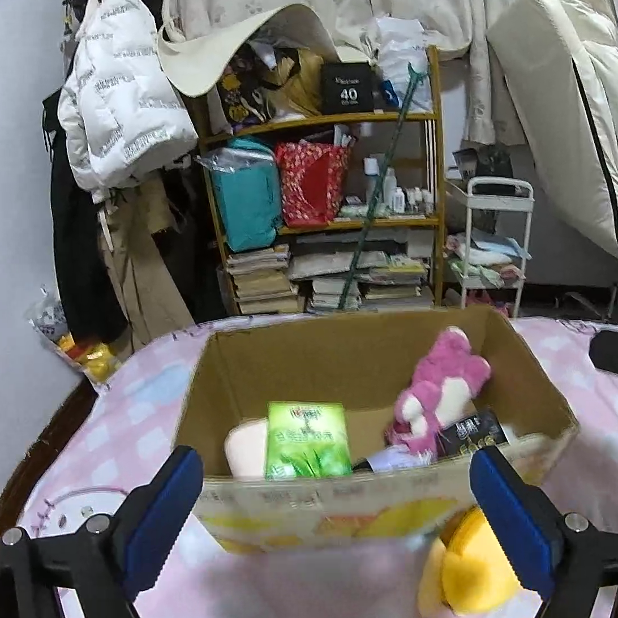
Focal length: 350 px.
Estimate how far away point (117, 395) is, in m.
0.410
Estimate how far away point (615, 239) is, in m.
0.602
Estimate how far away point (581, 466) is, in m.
0.259
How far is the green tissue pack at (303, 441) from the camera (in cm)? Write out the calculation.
Physical span ≈ 5.0 cm
Opposite edges: (267, 441), (347, 441)
Span in pixels = 347 − 267 = 80 px
Depth = focal length × physical span / span in pixels = 350 × 5.0 / 80 = 21.9 cm
